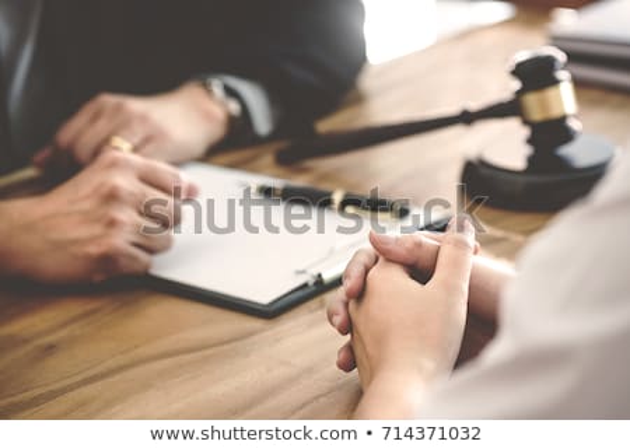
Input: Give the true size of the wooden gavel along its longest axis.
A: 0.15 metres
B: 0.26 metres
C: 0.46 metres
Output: B
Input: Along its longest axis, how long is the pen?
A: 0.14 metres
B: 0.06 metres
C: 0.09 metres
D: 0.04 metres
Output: A
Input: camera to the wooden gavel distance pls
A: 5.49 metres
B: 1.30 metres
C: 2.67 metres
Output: B
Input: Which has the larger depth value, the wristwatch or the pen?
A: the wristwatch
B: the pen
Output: A
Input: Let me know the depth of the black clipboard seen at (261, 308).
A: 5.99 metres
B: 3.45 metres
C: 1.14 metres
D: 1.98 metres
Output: C
